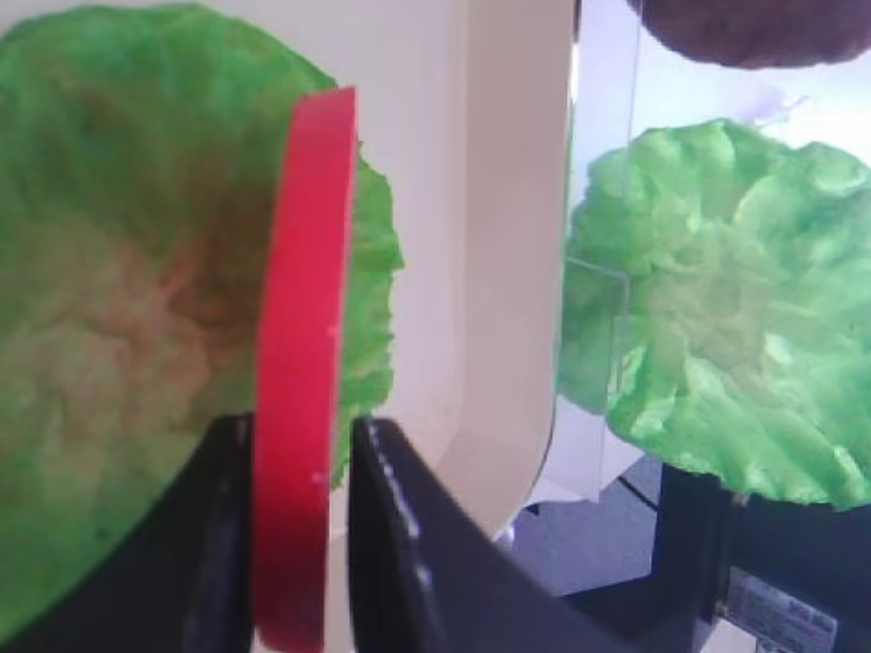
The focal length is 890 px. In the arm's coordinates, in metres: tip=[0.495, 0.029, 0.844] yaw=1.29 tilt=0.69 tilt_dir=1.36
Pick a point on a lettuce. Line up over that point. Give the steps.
Lettuce: pixel (28, 379)
Where the gripper would land: (139, 345)
Error right in the image ≈ -0.020 m
Error up in the image ≈ 0.000 m
Image right, in the arm's axes = (cos(yaw), sin(yaw)) = (cos(1.29), sin(1.29)) = (0.277, 0.961)
Image up, in the arm's axes = (-sin(yaw), cos(yaw)) = (-0.961, 0.277)
Move = error right × image right + error up × image up = -0.020 × (0.277, 0.961) + 0.000 × (-0.961, 0.277) = (-0.006, -0.019) m
Target = tip + move = (0.495, 0.029) + (-0.006, -0.019) = (0.489, 0.010) m
Distance to move = √((-0.006)² + (-0.019)²) = 0.01992 m
Lined up before moving (within 0.02 m)? 0.01992 < 0.02, so yes
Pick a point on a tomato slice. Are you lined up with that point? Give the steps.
Tomato slice: pixel (304, 399)
Where the gripper would land: (139, 345)
Error right in the image ≈ -0.017 m, after correcting for the viewing angle (in raw pixels, the point is right of the landing spot)
Error up in the image ≈ 0.021 m, after correcting for the viewing angle (in raw pixels, the point is below the landing spot)
Image right, in the arm's axes = (cos(yaw), sin(yaw)) = (cos(1.29), sin(1.29)) = (0.277, 0.961)
Image up, in the arm's axes = (-sin(yaw), cos(yaw)) = (-0.961, 0.277)
Move = error right × image right + error up × image up = -0.017 × (0.277, 0.961) + 0.021 × (-0.961, 0.277) = (-0.025, -0.011) m
Target = tip + move = (0.495, 0.029) + (-0.025, -0.011) = (0.470, 0.018) m
Distance to move = √((-0.025)² + (-0.011)²) = 0.027 m
Lined up (within 0.02 m)? 0.027 ≥ 0.02, so no
